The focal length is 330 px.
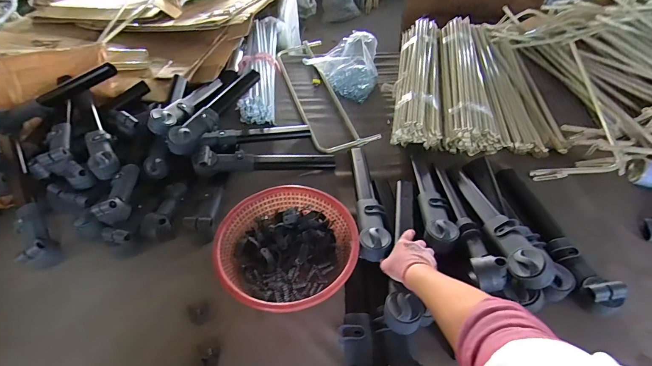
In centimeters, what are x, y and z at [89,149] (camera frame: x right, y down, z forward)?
(-64.8, -9.1, 88.5)

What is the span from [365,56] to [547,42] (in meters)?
0.741

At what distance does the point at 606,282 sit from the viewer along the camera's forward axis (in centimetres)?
65.3

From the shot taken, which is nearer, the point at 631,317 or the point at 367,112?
the point at 631,317

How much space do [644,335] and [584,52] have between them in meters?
1.044

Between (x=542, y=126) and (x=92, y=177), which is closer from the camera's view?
(x=92, y=177)

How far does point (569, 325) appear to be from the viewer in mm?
685

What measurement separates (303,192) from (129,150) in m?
0.507

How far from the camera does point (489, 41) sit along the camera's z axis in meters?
1.294

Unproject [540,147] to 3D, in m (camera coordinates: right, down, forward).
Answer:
(0.590, -0.097, 0.927)

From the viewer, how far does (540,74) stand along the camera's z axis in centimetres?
122.1

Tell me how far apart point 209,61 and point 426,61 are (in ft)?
2.560

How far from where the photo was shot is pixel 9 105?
3.269ft

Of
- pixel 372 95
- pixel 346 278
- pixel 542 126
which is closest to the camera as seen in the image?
pixel 346 278

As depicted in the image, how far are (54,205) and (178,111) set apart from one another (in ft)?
1.347

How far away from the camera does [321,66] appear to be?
126.0cm

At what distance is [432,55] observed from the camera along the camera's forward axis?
1210 millimetres

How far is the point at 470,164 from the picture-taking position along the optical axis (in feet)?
2.953

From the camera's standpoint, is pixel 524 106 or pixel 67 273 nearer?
pixel 67 273

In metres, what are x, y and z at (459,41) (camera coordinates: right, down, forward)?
(0.494, -0.525, 1.258)

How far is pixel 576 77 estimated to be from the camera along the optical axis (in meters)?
1.152

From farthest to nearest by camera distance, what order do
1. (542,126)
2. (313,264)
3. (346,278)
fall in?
(542,126)
(313,264)
(346,278)

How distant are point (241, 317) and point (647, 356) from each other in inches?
31.55
